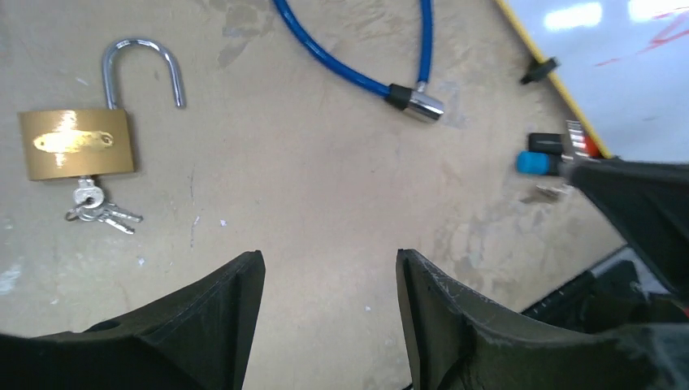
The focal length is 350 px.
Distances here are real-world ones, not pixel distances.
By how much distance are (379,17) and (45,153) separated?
322 millimetres

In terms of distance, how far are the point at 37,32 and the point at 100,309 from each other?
220 mm

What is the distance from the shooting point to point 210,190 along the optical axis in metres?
0.306

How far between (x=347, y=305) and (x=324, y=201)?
0.106 metres

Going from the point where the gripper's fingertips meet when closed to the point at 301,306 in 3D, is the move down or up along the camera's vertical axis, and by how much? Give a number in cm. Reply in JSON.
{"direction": "down", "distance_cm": 7.8}

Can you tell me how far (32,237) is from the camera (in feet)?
0.861

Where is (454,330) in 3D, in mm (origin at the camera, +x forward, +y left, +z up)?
(79, -24, -30)

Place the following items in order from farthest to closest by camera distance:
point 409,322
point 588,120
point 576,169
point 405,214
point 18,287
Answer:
point 588,120 → point 405,214 → point 18,287 → point 576,169 → point 409,322

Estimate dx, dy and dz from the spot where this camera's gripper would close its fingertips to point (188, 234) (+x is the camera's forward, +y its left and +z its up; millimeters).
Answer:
(151, 131, -6)

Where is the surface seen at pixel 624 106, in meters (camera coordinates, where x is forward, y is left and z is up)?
(0.404, -0.322, 0.108)

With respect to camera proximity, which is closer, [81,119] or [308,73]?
[81,119]

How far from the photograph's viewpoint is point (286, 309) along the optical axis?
0.327 meters

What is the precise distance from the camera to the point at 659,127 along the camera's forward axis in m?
0.402

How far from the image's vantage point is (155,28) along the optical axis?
11.59 inches

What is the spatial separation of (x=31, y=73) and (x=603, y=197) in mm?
404

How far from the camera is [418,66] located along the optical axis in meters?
0.382

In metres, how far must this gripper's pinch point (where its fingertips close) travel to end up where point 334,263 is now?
0.199

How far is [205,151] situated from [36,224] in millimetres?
134

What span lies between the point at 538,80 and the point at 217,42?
0.353 m

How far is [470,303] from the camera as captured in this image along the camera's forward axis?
0.089 m

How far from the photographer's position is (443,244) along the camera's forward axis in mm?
387

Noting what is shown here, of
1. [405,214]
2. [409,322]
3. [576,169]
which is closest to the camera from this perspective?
[409,322]

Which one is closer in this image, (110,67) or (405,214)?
(110,67)

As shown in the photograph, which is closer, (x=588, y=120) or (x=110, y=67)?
(x=110, y=67)

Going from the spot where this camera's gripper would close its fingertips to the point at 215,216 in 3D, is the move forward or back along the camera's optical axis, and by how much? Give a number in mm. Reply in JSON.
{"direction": "forward", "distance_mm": 159}

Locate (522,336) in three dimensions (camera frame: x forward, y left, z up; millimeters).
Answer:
(62, -31, -25)

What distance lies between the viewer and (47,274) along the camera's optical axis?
0.265m
